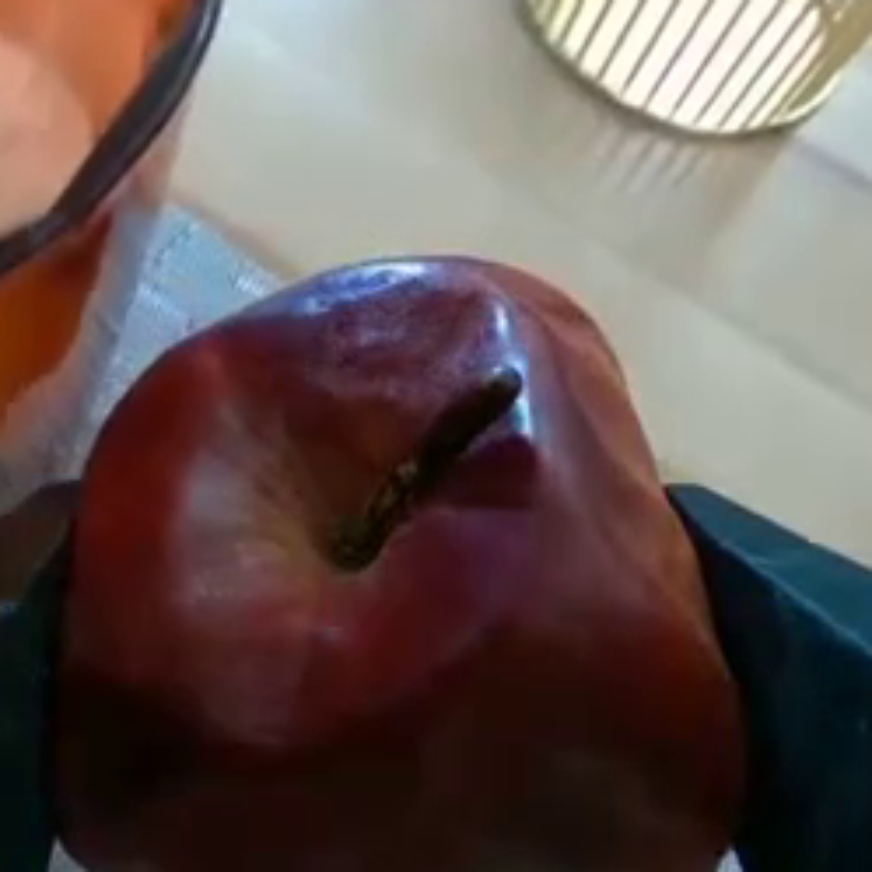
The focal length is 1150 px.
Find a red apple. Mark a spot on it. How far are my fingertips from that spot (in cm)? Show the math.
Where the fingertips would meet: pixel (409, 551), depth ≈ 10.9 cm
Red apple: pixel (393, 621), depth ≈ 7.9 cm
Forward = object depth - fingertip depth = 7.9 - 10.9 = -3.0 cm
Right of the fingertips ≈ -0.4 cm
Down from the fingertips ≈ 0.0 cm
Straight-line distance = √(forward² + right² + down²) = √((-3.0)² + (-0.4)² + 0.0²) = 3.0 cm
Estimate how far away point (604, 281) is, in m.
0.221
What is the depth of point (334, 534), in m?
0.088
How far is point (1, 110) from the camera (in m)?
0.125
